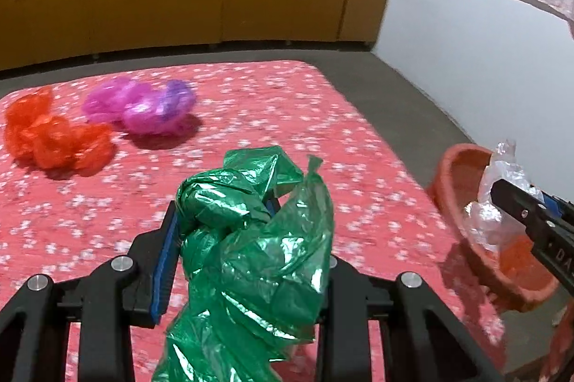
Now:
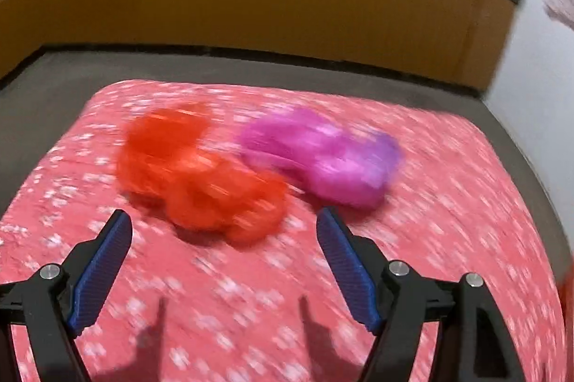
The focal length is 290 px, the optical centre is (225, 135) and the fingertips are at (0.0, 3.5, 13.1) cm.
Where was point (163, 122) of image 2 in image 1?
[24, 103]
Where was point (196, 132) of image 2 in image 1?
[45, 105]
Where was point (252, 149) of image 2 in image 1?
[91, 114]
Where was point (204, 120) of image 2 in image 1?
[49, 97]
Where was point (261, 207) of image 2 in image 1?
[93, 145]
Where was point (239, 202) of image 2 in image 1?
[78, 144]
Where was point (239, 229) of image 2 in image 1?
[78, 161]
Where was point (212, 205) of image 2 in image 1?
[57, 147]
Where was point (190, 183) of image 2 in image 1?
[42, 135]
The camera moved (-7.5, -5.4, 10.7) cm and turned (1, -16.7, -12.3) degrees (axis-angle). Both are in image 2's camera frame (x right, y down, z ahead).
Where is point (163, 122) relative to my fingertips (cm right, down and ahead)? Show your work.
In image 1: (24, 103)
Lens distortion: too large to triangulate
Estimated depth ≈ 18.5 cm
Right of the camera = (x - centre x) · depth / focal length = (163 - 225) · 18.5 / 290 = -4.0 cm
Down from the camera = (y - centre y) · depth / focal length = (122 - 135) · 18.5 / 290 = -0.8 cm
Offset = (right, down, depth) - fingertips = (-4.0, -0.8, 18.5) - (0.0, 3.5, 13.1) = (-4.0, -4.3, 5.4) cm
Between the fingers? no
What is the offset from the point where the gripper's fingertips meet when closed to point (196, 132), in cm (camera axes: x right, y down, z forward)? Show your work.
In image 1: (45, 105)
Lens distortion: too large to triangulate
Estimated depth ≈ 18.6 cm
Right of the camera = (x - centre x) · depth / focal length = (196 - 225) · 18.6 / 290 = -1.9 cm
Down from the camera = (y - centre y) · depth / focal length = (132 - 135) · 18.6 / 290 = -0.2 cm
Offset = (right, down, depth) - fingertips = (-1.9, -0.2, 18.6) - (0.0, 3.5, 13.1) = (-1.9, -3.7, 5.5) cm
Between the fingers? no
